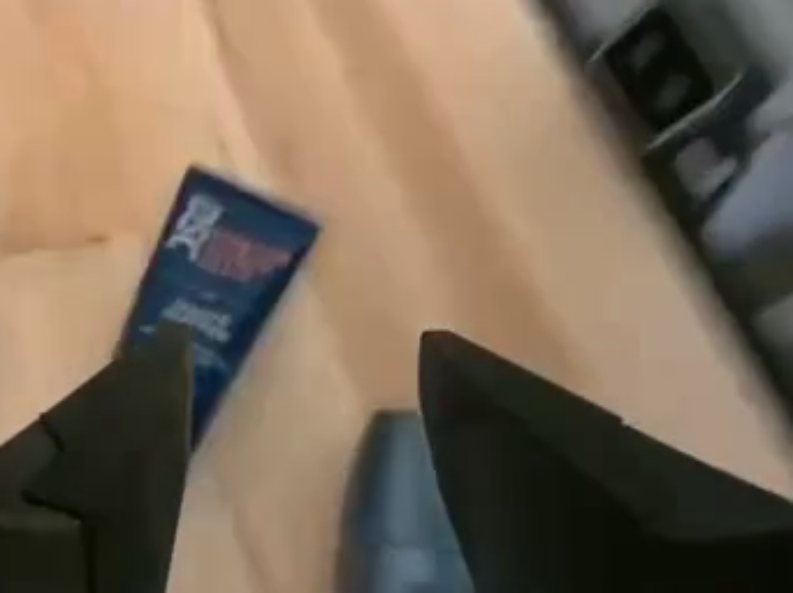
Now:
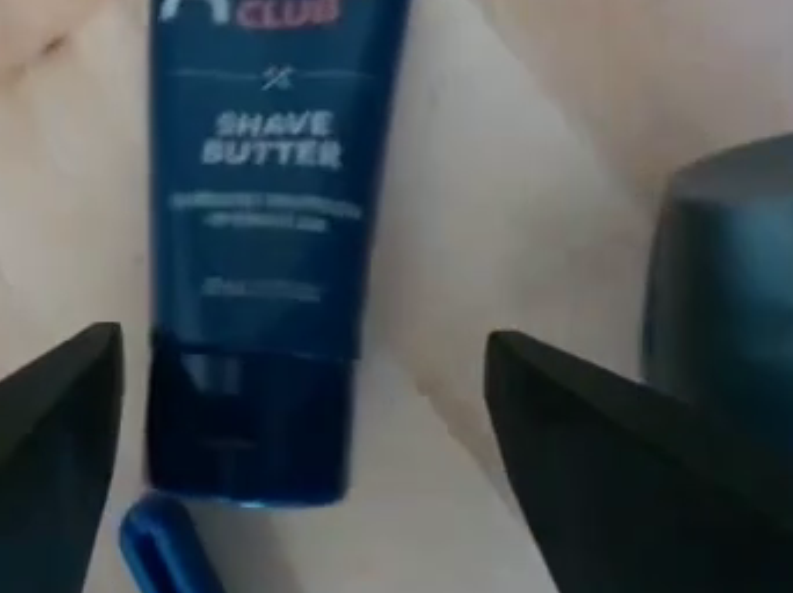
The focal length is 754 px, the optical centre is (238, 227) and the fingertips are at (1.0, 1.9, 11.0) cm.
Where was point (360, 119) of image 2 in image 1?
[243, 328]
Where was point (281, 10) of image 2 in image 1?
[222, 266]
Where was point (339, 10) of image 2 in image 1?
[250, 278]
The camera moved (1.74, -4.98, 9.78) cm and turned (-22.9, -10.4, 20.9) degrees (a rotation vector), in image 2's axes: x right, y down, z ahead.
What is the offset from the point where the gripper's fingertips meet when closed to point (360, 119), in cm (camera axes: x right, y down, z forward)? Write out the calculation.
In image 1: (243, 328)
Lens distortion: small
Without the rotation = (243, 328) rotated by (22.9, 10.4, -20.9) degrees = (363, -9)
Parallax in y = -9 - 119 = -128 px
Pixels from centre = -9 - 227 = -236 px
Depth = (focal length * move down - pixels from centre * move ahead) / parallax = (754 * (-4.98) - (-236) * 9.78) / (-128) = (-3754.92 - (-2308.08)) / (-128) = -1446.84 / (-128) = 11.3 cm
Right of the camera = (x - centre x) * depth / focal length = (360 - 238) * 11.3 / 754 = 1.8 cm
Down from the camera = (y - centre y) * depth / focal length = (119 - 227) * 11.3 / 754 = -1.6 cm
From the fingertips = (right, down, depth) - fingertips = (1.8, -1.6, 11.3) - (1.0, 1.9, 11.0) = (0.8, -3.5, 0.3) cm
Is that point where the fingertips would close? no
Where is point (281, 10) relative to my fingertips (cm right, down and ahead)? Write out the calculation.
In image 1: (222, 266)
Lens distortion: small
Without the rotation = (222, 266) rotated by (22.9, 10.4, -20.9) degrees = (320, -65)
Parallax in y = -65 - 10 = -75 px
Pixels from centre = -65 - 227 = -292 px
Depth = (focal length * move down - pixels from centre * move ahead) / parallax = (754 * (-4.98) - (-292) * 9.78) / (-75) = (-3754.92 - (-2855.76)) / (-75) = -899.16 / (-75) = 12.0 cm
Right of the camera = (x - centre x) * depth / focal length = (281 - 238) * 12.0 / 754 = 0.7 cm
Down from the camera = (y - centre y) * depth / focal length = (10 - 227) * 12.0 / 754 = -3.5 cm
From the fingertips = (right, down, depth) - fingertips = (0.7, -3.5, 12.0) - (1.0, 1.9, 11.0) = (-0.3, -5.4, 1.0) cm
Is that point where the fingertips would close? no
